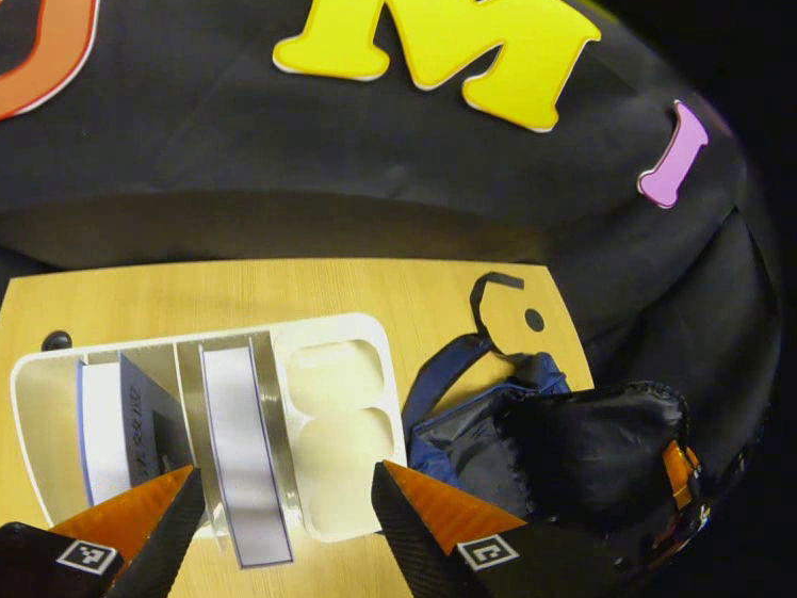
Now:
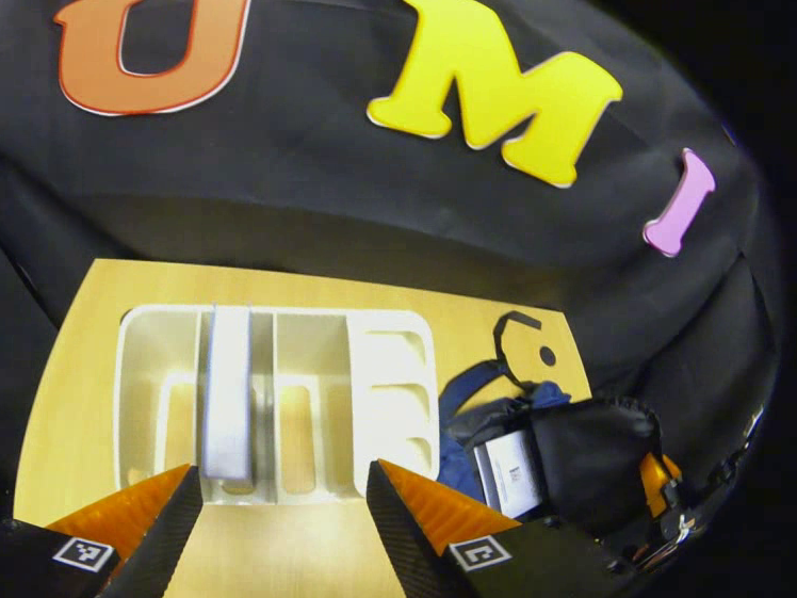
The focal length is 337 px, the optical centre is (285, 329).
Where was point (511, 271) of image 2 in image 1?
[485, 229]
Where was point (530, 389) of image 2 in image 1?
[523, 366]
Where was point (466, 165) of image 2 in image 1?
[416, 111]
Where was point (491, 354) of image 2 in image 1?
[470, 327]
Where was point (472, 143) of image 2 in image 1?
[421, 82]
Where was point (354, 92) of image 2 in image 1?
[252, 37]
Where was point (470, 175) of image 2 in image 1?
[423, 122]
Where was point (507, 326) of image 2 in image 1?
[485, 291]
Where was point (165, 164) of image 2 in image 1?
[45, 167]
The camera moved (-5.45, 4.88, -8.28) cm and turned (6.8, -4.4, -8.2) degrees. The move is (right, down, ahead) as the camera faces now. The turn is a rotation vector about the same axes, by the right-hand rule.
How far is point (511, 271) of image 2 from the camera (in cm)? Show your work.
Match in image 1: (485, 229)
Lens distortion: too large to triangulate
Estimated depth ~ 52.9 cm
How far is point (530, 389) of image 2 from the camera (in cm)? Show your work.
Match in image 1: (523, 366)
Lens distortion: too large to triangulate
Estimated depth ~ 49.4 cm
